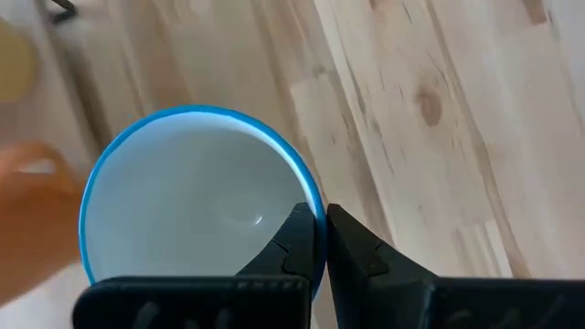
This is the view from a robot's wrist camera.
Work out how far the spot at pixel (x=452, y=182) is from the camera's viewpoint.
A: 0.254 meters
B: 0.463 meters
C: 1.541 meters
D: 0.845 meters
A
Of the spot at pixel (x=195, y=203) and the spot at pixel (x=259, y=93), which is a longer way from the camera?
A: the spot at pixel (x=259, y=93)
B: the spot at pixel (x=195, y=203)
A
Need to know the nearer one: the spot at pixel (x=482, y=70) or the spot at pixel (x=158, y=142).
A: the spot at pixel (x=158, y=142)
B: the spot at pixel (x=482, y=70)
A
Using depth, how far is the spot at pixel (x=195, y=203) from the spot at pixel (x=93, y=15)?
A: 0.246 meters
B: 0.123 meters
A
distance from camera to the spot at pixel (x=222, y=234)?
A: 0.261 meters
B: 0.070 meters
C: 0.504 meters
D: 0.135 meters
D
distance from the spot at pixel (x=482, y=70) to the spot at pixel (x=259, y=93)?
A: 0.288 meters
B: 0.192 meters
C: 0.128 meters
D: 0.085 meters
B
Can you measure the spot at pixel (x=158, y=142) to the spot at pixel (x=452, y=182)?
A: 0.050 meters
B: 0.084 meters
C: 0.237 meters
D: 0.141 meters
C
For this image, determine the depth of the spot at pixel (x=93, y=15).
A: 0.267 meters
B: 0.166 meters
A
